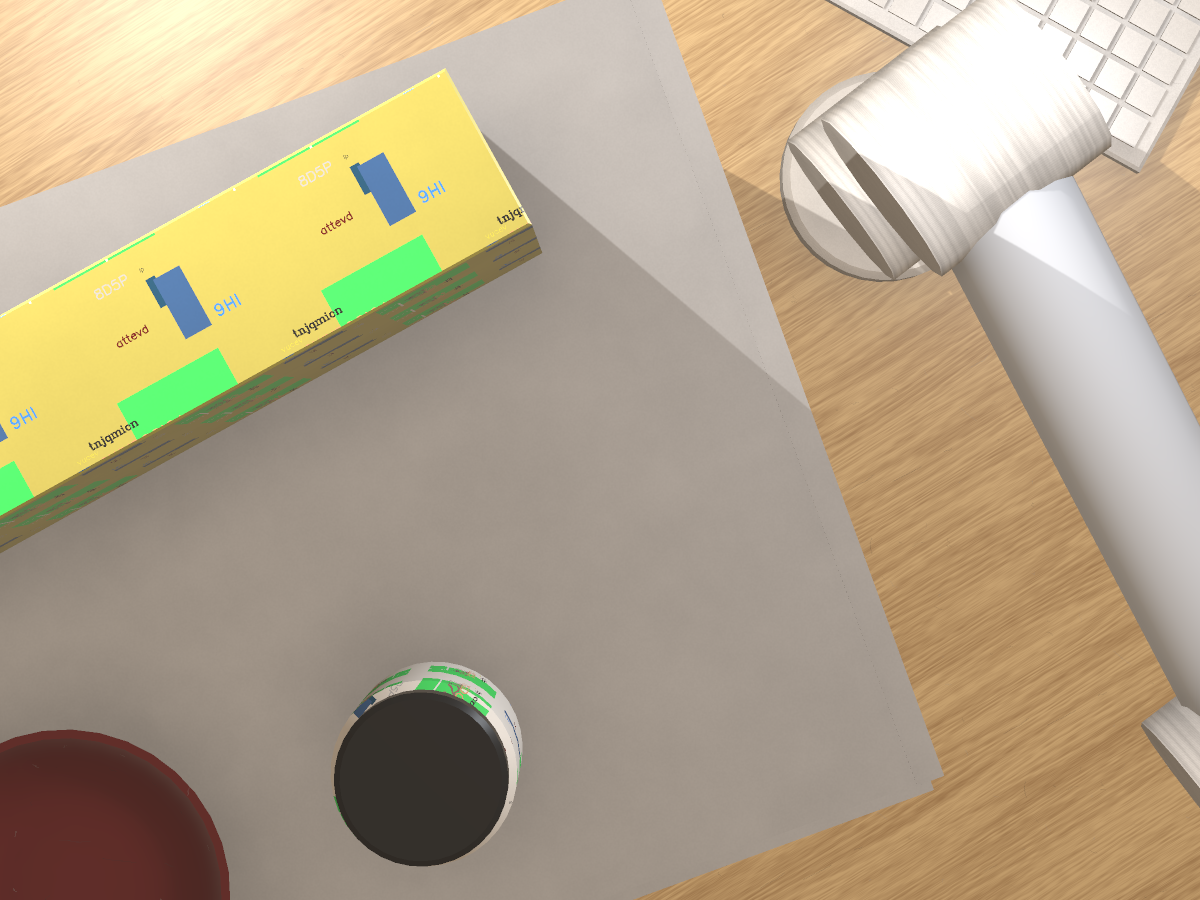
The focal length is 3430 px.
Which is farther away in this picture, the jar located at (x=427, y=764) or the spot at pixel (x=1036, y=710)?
spot at pixel (x=1036, y=710)
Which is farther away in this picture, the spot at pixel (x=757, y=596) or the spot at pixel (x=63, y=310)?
spot at pixel (x=757, y=596)
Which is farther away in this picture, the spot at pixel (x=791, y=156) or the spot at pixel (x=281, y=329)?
spot at pixel (x=791, y=156)
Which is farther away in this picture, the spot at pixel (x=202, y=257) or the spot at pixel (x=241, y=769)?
spot at pixel (x=241, y=769)
